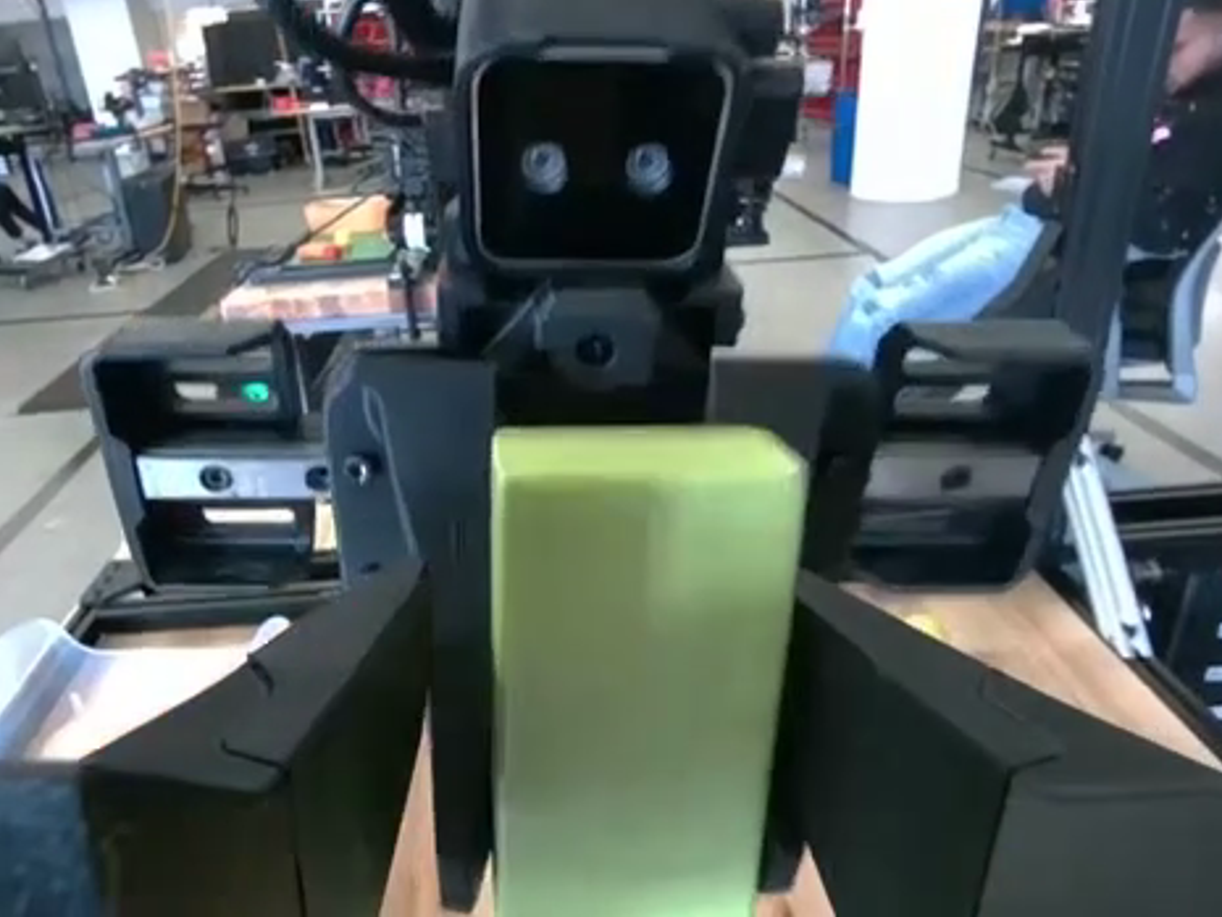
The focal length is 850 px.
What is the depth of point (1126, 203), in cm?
52.4
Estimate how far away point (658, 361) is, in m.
0.165
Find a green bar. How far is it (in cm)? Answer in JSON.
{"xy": [645, 513], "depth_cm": 8.0}
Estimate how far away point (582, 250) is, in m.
0.162
